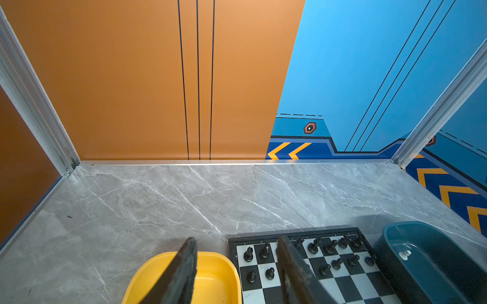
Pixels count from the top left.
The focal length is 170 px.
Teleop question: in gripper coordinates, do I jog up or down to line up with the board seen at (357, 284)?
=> Down
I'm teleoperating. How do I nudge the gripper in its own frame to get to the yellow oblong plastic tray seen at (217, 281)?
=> 1.3 in left, 9.9 in down, 4.5 in forward
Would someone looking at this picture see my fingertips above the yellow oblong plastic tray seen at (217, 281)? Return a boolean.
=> True
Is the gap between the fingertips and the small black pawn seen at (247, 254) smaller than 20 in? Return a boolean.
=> True
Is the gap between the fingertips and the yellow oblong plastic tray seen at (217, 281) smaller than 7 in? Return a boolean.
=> False
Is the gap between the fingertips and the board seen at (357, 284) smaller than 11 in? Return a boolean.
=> False
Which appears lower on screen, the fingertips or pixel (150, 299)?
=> Pixel (150, 299)
